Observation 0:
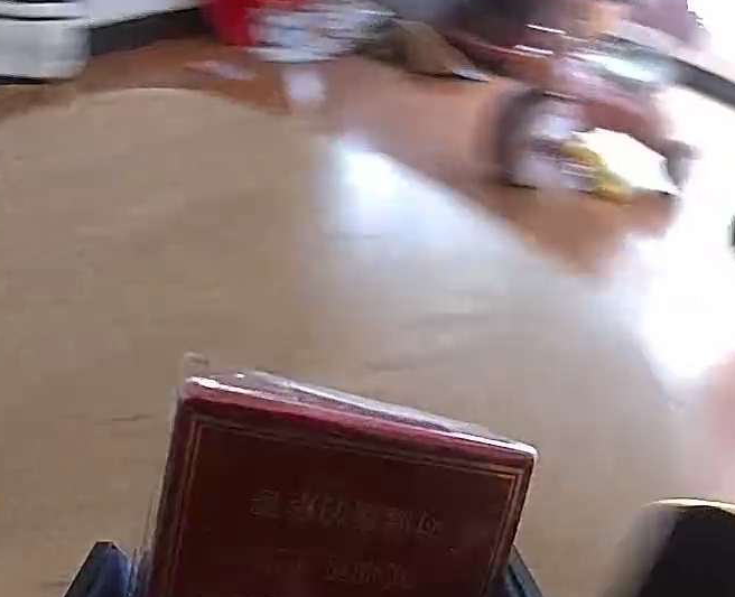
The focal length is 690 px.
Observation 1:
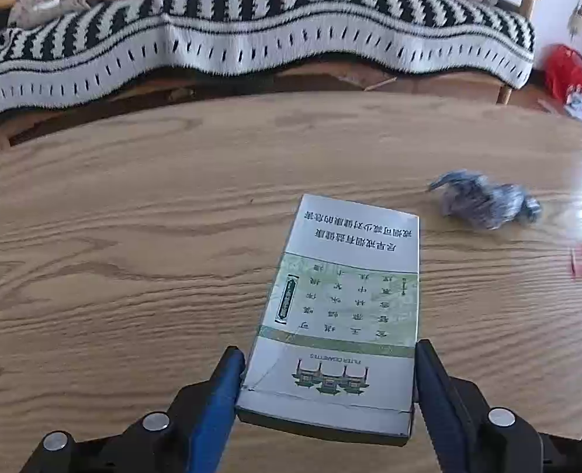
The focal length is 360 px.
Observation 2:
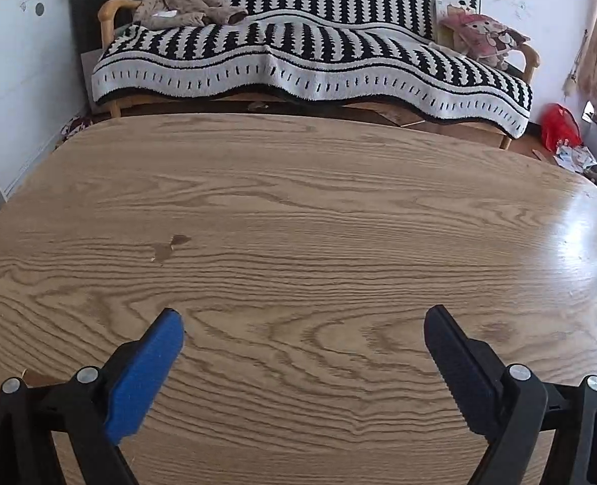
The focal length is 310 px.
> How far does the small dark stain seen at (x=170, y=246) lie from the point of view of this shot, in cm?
approx. 28.3 cm
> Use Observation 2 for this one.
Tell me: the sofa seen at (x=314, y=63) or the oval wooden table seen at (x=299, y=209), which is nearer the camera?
the oval wooden table
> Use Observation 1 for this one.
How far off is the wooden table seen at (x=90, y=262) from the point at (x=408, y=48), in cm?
approx. 86.5 cm
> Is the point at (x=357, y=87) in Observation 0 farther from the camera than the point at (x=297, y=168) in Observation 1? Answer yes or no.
yes
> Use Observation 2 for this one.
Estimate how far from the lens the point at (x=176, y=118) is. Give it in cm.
approx. 45.5 cm
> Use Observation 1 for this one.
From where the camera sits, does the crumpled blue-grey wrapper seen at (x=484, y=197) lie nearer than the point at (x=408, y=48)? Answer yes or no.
yes
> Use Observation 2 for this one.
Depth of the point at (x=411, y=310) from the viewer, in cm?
approx. 25.8 cm
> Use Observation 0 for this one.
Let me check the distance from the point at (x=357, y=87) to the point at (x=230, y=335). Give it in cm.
approx. 174.6 cm
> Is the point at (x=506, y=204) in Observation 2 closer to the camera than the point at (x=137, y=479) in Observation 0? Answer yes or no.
no
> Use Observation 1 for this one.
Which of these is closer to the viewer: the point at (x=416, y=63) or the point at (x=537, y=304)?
the point at (x=537, y=304)
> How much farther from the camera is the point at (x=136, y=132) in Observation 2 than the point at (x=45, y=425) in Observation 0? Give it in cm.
16.5 cm
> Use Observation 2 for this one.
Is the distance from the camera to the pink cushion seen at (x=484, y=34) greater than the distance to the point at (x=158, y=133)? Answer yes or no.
yes
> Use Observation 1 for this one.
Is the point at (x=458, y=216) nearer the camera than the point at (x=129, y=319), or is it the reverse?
the point at (x=129, y=319)
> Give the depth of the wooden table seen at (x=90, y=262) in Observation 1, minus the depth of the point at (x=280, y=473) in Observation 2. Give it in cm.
5.3 cm
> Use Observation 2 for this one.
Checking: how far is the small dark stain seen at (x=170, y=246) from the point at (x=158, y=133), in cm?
approx. 24.1 cm
